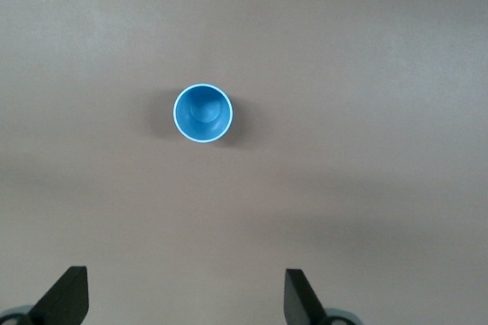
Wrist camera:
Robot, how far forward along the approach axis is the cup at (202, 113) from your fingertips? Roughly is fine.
40 centimetres
